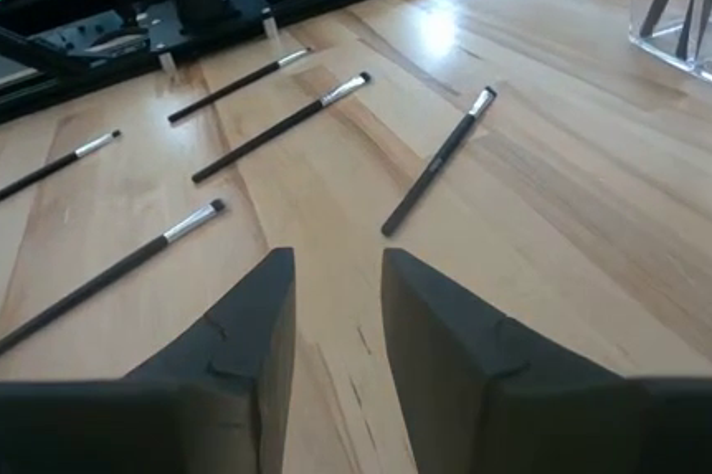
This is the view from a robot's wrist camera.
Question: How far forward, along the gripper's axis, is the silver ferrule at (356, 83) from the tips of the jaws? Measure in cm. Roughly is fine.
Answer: 29 cm

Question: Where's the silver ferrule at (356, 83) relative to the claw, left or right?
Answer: Right

